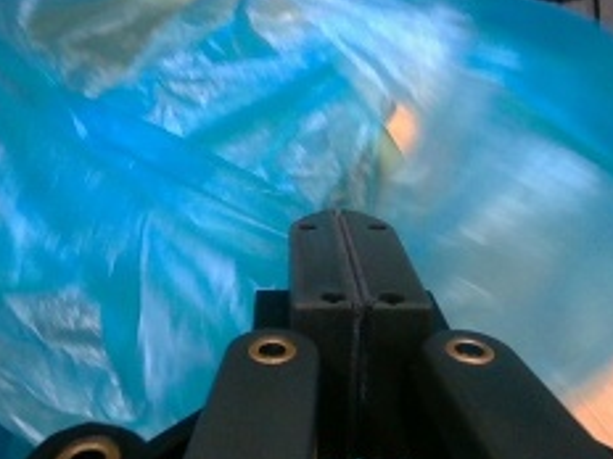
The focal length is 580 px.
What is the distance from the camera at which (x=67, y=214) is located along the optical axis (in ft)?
0.497

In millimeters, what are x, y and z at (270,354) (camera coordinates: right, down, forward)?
(-5, 16, 72)

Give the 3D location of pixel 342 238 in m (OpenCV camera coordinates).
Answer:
(0.006, 0.002, 0.099)

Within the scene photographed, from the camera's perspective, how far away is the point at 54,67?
0.171 m

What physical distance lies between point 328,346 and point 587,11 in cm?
179.6

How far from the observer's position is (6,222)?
0.154 m

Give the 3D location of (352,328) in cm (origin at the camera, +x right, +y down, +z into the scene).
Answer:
(0.6, 1.4, 7.9)

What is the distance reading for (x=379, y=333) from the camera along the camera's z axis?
7.9cm

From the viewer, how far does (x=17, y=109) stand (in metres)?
0.166

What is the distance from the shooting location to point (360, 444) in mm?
81

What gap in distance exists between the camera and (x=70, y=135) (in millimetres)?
163

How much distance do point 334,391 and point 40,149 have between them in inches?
4.86

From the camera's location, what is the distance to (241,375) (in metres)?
0.066

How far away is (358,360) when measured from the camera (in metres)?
0.079

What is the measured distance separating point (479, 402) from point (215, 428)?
1.11 inches
